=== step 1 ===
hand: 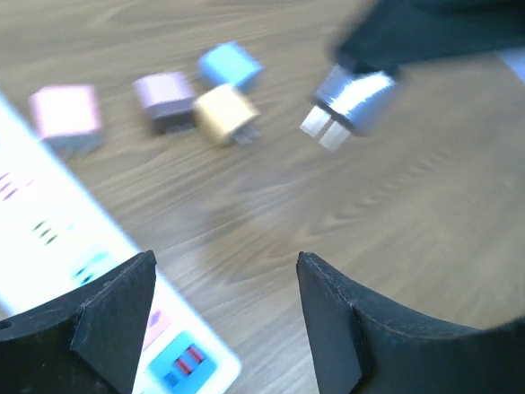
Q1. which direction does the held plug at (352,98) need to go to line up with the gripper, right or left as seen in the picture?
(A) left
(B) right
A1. (A) left

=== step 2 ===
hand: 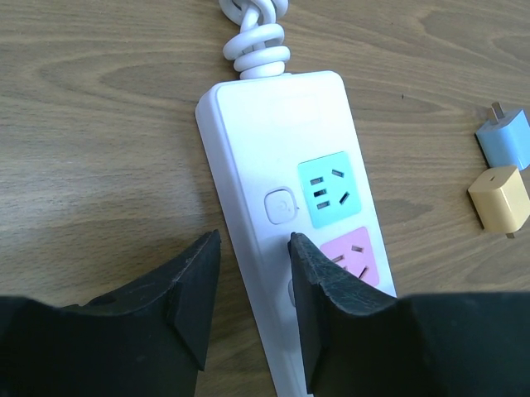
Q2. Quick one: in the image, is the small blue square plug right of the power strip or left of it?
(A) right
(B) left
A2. (A) right

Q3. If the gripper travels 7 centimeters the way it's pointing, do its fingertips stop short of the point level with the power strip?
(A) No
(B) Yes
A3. (A) No

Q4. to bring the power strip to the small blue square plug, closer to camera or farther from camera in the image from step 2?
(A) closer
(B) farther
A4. (B) farther

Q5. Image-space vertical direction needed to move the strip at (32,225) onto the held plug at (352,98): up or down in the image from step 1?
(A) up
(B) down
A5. (A) up

